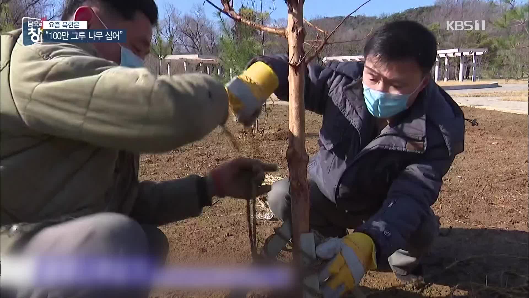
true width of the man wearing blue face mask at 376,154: 45 cm
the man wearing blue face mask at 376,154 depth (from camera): 140 cm
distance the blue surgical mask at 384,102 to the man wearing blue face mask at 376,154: 14 cm
